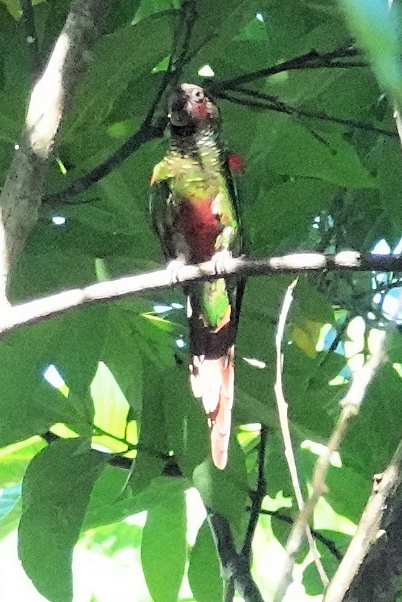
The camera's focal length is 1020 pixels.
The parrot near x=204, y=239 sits 45.8 centimeters from the camera.
